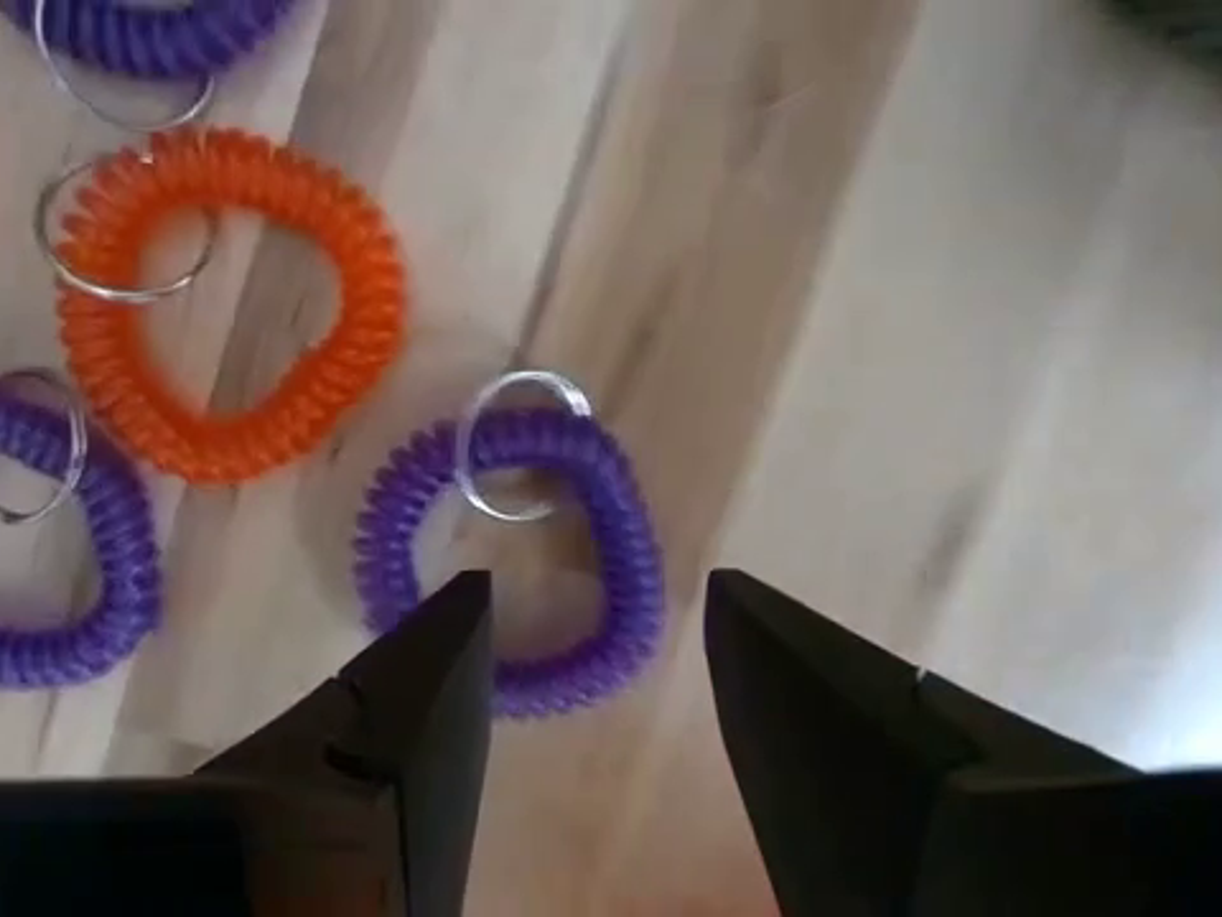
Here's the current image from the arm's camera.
Does the orange keychain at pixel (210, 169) come after or before the image centre in a right-to-left scan?
After
Is the right half of the image free of the orange keychain?
Yes
